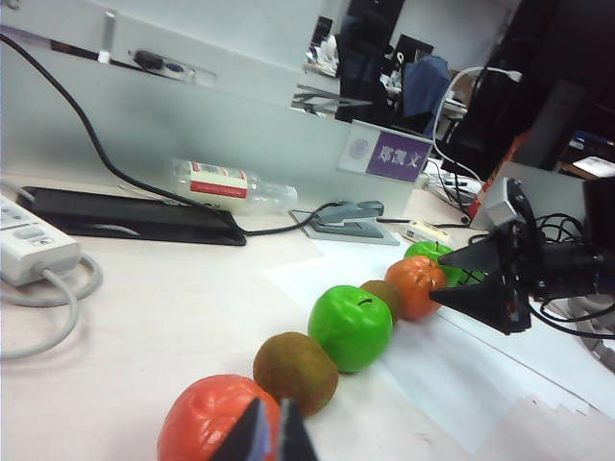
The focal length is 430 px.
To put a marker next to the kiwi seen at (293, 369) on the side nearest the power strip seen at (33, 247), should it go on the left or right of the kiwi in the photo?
Left.
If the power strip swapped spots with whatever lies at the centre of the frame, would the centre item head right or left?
Left.
